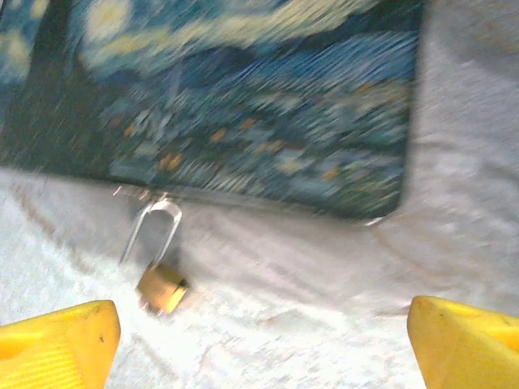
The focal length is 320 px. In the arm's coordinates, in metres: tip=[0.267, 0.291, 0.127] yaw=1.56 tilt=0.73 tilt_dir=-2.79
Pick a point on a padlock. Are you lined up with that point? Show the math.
Padlock: at (160, 287)
Going straight down, the gripper lands at: (317, 289)
Gap right in the image: about -0.098 m
Gap up in the image: about 0.003 m
Image right, in the arm's axes = (cos(yaw), sin(yaw)) = (cos(1.56), sin(1.56)) = (0.011, 1.000)
Image up, in the arm's axes = (-sin(yaw), cos(yaw)) = (-1.000, 0.011)
Move = gap right * image right + gap up * image up = -0.098 * (0.011, 1.000) + 0.003 * (-1.000, 0.011) = (-0.004, -0.098) m
Target = tip + move = (0.267, 0.291) + (-0.004, -0.098) = (0.263, 0.193) m
Length of the move = sqrt((-0.004)^2 + (-0.098)^2) = 0.098 m
Lined up (within 0.02 m)? 0.098 >= 0.02, so no
